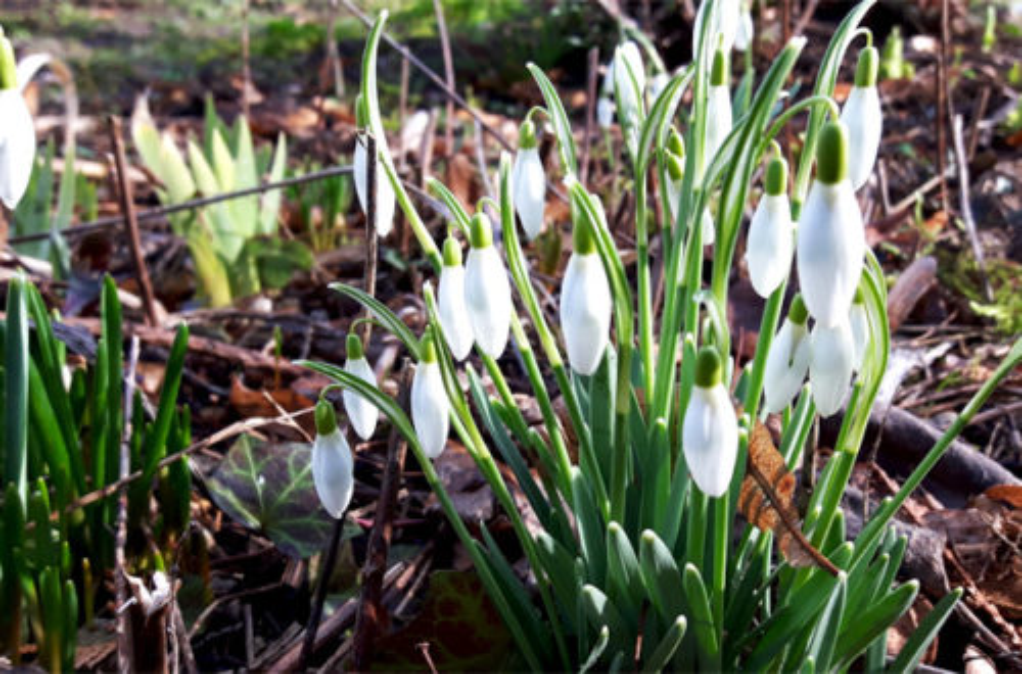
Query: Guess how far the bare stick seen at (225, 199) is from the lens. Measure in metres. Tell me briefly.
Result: The bare stick seen at (225, 199) has a depth from the camera of 0.484 metres.
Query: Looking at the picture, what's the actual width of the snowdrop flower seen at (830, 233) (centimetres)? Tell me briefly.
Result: The span of the snowdrop flower seen at (830, 233) from edge to edge is 1.0 centimetres.
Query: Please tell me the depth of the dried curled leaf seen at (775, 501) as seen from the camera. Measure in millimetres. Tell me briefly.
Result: The distance from the camera to the dried curled leaf seen at (775, 501) is 284 millimetres.
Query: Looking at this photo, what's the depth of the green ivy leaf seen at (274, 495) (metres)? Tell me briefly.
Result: The green ivy leaf seen at (274, 495) appears at a camera distance of 0.384 metres.
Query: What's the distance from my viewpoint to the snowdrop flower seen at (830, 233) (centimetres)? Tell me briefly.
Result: The snowdrop flower seen at (830, 233) is at a depth of 25.6 centimetres.
